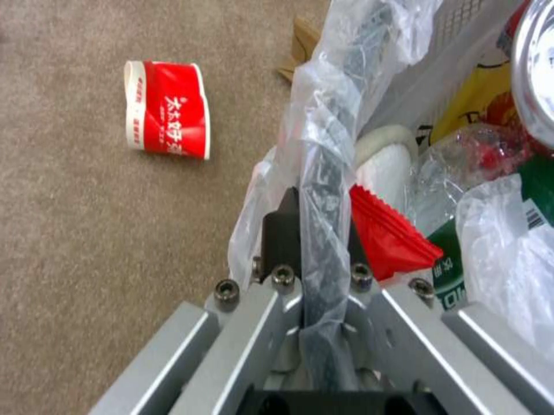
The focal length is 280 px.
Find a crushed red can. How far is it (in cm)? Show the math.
Pixel: (168, 114)
Endpoints: (126, 110), (208, 110)
Size in pixels = 208 − 126 = 82 px
Actual size ≈ 10.1 cm
Depth = focal length × actual size / size in pixels = 280 × 10.1 / 82 = 34.5 cm
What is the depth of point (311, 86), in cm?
11.0
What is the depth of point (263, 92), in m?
0.490
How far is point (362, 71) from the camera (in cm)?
10.8
